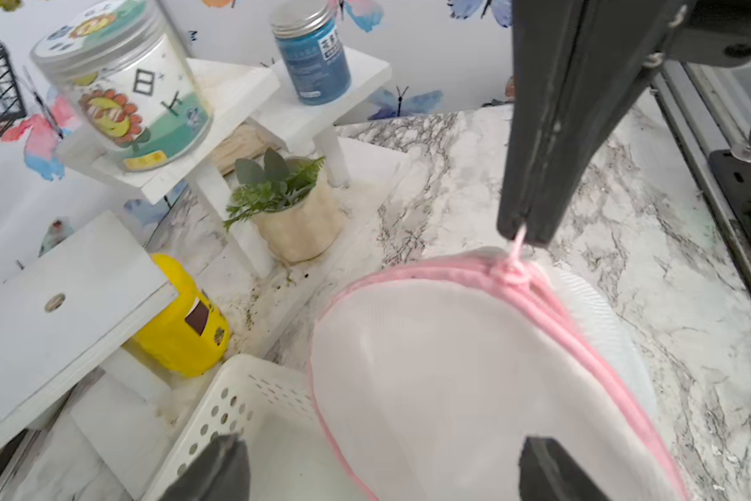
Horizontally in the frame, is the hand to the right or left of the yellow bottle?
right
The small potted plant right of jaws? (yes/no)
no
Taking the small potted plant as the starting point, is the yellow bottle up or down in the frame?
down
